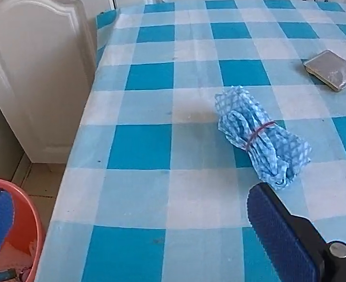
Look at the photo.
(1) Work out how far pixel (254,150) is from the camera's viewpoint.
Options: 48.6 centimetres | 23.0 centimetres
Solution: 23.0 centimetres
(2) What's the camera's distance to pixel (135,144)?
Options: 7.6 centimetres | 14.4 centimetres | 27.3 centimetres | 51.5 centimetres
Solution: 27.3 centimetres
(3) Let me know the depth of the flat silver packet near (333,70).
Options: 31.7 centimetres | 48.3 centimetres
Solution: 31.7 centimetres
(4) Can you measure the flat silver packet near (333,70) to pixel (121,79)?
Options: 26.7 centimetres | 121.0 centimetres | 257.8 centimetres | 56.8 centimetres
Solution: 26.7 centimetres
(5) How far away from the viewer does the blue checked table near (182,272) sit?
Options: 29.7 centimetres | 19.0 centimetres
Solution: 19.0 centimetres
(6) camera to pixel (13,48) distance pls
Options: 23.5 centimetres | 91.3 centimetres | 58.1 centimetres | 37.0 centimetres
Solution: 58.1 centimetres
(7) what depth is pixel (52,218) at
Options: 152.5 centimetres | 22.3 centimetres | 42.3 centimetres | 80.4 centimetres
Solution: 22.3 centimetres
